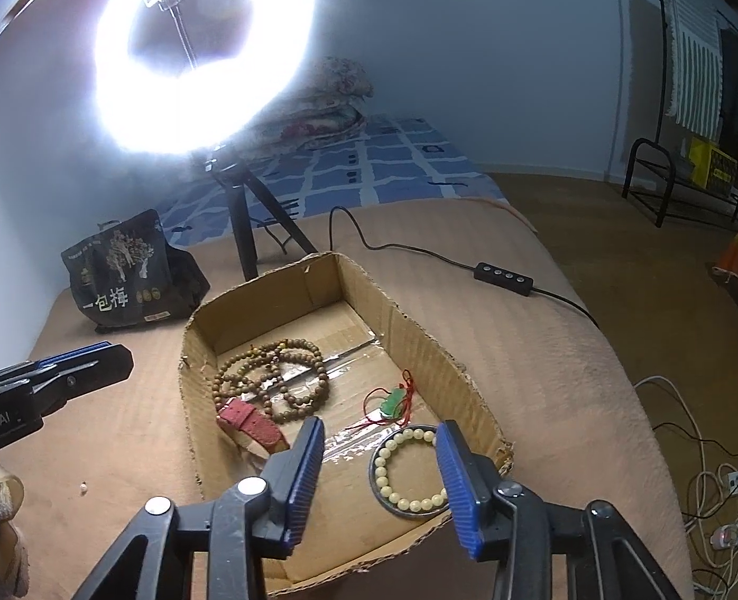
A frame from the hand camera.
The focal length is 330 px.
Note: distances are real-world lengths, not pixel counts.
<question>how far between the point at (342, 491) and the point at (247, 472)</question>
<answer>7.7 cm</answer>
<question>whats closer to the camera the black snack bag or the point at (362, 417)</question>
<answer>The point at (362, 417)</answer>
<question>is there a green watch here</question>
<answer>No</answer>
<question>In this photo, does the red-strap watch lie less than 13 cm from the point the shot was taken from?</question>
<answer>No</answer>
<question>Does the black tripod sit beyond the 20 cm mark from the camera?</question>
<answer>Yes</answer>
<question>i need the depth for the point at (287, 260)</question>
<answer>45.1 cm</answer>
